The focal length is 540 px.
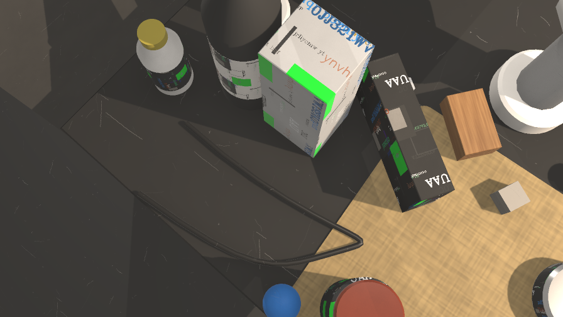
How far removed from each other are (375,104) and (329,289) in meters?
0.21

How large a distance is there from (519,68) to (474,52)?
64mm

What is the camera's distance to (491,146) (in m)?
0.63

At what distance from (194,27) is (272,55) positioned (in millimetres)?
261

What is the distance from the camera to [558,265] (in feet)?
2.00

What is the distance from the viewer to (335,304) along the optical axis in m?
0.48

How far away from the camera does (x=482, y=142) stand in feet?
2.08

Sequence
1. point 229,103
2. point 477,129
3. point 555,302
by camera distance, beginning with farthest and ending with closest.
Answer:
point 229,103 > point 477,129 > point 555,302

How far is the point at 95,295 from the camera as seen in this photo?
127.3cm

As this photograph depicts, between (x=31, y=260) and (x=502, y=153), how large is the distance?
1098 mm

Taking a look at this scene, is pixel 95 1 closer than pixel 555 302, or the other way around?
pixel 555 302

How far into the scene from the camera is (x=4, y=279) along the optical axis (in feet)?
4.20

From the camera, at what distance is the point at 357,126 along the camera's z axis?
0.67 m

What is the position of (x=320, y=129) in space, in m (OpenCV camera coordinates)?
(0.039, -0.029, 0.544)

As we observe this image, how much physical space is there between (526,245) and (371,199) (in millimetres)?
190

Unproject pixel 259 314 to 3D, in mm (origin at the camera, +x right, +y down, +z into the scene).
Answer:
(-51, 364, 1264)

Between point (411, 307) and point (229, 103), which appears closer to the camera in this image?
point (411, 307)

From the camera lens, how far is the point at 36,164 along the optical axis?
134.6 cm

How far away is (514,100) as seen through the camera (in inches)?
25.43

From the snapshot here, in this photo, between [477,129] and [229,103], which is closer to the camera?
[477,129]

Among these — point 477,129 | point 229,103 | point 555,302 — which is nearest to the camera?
point 555,302

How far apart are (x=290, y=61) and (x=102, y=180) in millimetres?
980

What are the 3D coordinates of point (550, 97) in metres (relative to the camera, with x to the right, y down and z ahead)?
(0.302, -0.068, 0.608)
